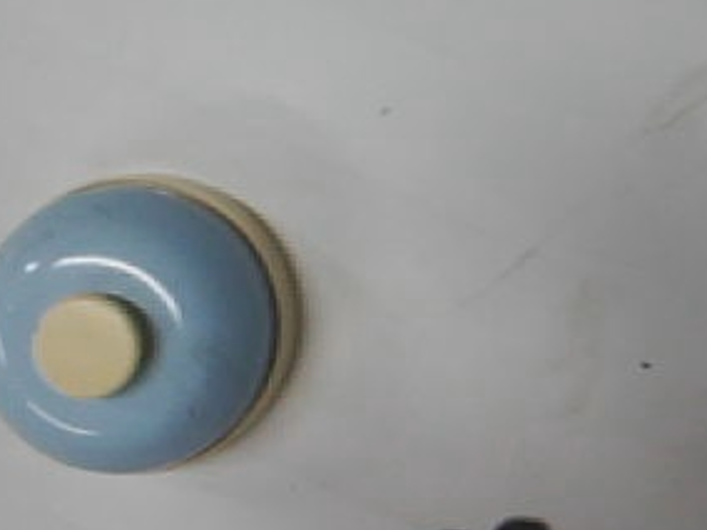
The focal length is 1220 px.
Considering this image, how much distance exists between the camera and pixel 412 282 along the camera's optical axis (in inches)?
10.52

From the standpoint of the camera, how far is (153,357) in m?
0.240

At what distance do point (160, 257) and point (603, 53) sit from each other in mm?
102

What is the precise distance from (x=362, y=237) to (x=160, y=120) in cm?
5.0

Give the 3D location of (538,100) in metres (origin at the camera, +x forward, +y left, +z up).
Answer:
(0.261, -0.040, 0.035)

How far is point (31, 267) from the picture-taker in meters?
0.241

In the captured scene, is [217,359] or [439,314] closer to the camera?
[217,359]

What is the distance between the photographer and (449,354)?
26.7 centimetres

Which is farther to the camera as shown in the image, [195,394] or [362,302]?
[362,302]

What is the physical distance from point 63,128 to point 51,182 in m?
0.012

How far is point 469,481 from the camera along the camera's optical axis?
269mm

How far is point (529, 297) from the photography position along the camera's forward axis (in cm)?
26.4

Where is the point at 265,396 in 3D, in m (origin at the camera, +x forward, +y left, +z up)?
(0.264, 0.019, -0.028)

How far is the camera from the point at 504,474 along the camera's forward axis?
0.878ft

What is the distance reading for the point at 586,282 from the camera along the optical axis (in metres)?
0.263

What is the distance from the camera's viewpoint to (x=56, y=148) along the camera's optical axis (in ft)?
0.904

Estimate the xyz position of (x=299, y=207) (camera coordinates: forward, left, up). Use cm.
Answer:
(26.9, 1.2, 1.2)

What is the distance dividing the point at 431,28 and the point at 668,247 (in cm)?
6.9

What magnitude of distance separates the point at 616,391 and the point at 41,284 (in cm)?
12.1

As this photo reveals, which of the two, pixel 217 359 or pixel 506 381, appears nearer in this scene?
pixel 217 359

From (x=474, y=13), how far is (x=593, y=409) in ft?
0.293
